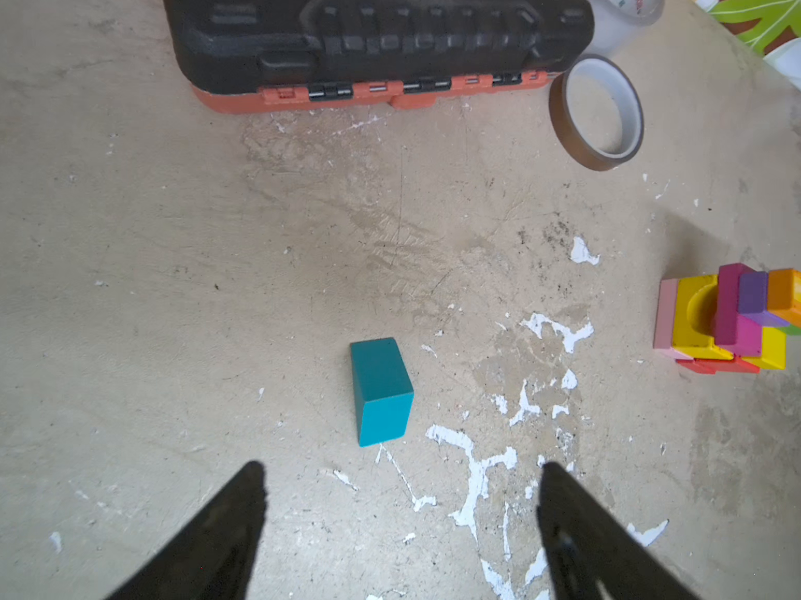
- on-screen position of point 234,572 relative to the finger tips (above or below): below
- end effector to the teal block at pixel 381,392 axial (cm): 8.8
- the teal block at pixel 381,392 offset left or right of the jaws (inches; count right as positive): -0.4
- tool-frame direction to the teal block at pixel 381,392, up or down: down
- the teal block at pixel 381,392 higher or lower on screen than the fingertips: higher
